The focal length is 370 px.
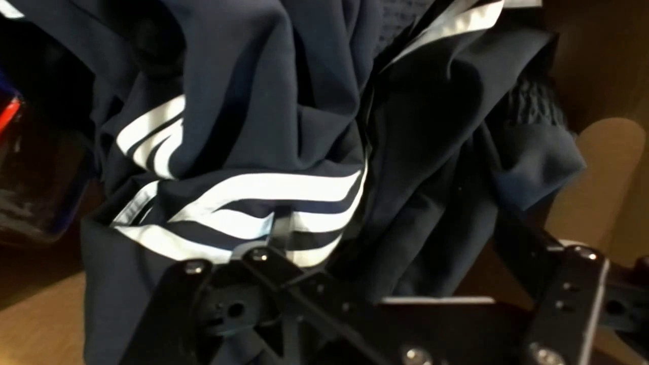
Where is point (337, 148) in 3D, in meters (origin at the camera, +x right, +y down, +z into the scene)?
(0.005, -0.015, 0.160)

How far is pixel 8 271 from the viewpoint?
0.930ft

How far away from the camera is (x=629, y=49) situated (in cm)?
22.1

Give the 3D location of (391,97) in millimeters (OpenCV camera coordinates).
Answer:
(33, -45, 191)

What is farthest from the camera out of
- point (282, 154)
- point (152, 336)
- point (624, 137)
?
point (624, 137)

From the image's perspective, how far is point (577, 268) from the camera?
104 millimetres

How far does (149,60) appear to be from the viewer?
18.4 cm

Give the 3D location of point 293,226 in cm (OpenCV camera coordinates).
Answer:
(-1.3, 1.7, 15.1)

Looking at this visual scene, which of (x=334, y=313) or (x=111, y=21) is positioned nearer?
(x=334, y=313)

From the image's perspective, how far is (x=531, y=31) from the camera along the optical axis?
0.621 feet

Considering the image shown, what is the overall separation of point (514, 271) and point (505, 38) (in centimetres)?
11.4

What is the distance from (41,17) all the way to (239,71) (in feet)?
0.413

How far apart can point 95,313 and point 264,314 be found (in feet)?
0.387

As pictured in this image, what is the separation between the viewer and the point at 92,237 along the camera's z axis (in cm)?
18.6

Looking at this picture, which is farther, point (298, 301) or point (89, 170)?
point (89, 170)

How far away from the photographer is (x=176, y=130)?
0.176 meters

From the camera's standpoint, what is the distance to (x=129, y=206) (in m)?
0.193

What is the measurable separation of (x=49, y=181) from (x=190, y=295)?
232mm

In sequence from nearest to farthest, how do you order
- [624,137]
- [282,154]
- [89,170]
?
[282,154], [624,137], [89,170]

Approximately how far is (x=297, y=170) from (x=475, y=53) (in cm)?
10.2

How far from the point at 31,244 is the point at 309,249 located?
21.9 centimetres

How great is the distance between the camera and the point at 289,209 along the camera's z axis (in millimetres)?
151

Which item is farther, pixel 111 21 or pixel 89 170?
pixel 89 170
